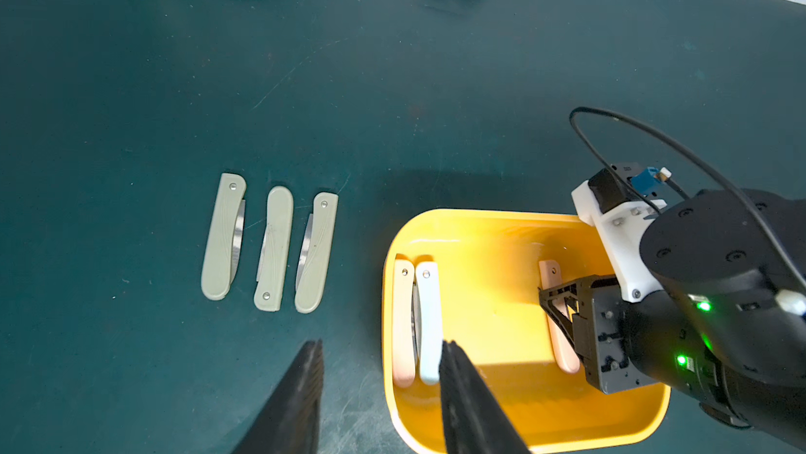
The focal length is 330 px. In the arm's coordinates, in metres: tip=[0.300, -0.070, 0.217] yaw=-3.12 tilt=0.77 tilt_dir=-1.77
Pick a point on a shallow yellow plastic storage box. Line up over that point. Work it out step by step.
Shallow yellow plastic storage box: pixel (488, 247)
Going straight down, the gripper lands at: (337, 309)
Error right in the image ≈ 0.146 m
Error up in the image ≈ 0.052 m
Image right, in the arm's axes = (cos(yaw), sin(yaw)) = (cos(-3.12), sin(-3.12)) = (-1.000, -0.022)
Image up, in the arm's axes = (-sin(yaw), cos(yaw)) = (0.022, -1.000)
Move = error right * image right + error up * image up = 0.146 * (-1.000, -0.022) + 0.052 * (0.022, -1.000) = (-0.145, -0.055) m
New position = tip + move = (0.300, -0.070) + (-0.145, -0.055) = (0.155, -0.125) m
Distance to move = sqrt((-0.145)^2 + (-0.055)^2) = 0.155 m
Already lined up (within 0.02 m)? 0.155 >= 0.02, so no
